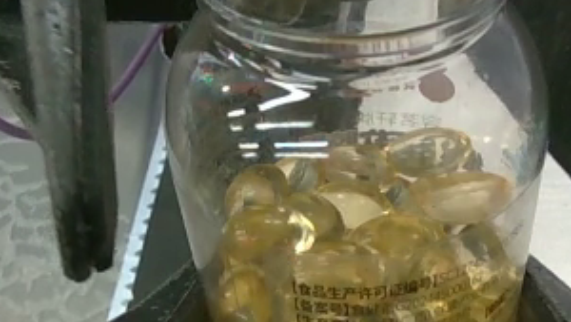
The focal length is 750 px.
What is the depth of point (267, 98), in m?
0.076
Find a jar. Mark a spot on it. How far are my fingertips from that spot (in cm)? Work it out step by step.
Where the fingertips would meet: at (369, 260), depth ≈ 14.9 cm
Jar: at (360, 107), depth ≈ 7.5 cm
Forward = object depth - fingertip depth = 7.5 - 14.9 = -7.4 cm
Right of the fingertips ≈ 0.0 cm
Down from the fingertips ≈ -2.4 cm
Total distance = sqrt(forward^2 + right^2 + down^2) = sqrt((-7.4)^2 + 0.0^2 + (-2.4)^2) = 7.8 cm
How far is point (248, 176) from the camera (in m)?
0.083
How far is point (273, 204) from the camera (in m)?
0.083
